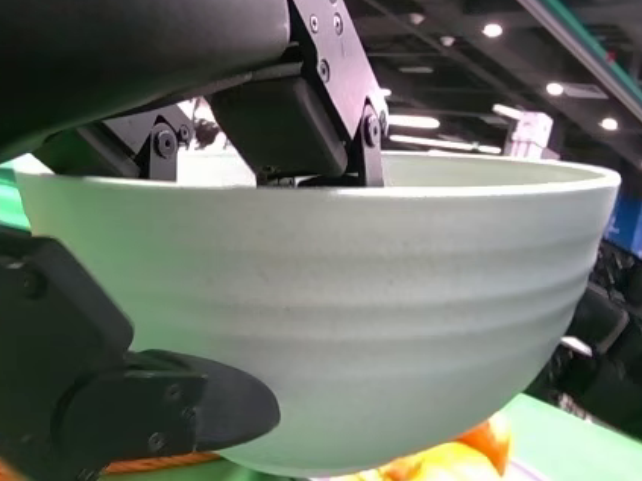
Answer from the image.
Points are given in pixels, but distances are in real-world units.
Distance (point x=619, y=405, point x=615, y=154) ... 22.9 feet.
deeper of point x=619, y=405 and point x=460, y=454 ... Point x=460, y=454.
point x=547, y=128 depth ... 9.1 feet.
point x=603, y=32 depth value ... 17.3 feet.
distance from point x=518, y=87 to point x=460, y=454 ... 21.6 feet.
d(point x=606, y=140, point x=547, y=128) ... 14.0 feet.
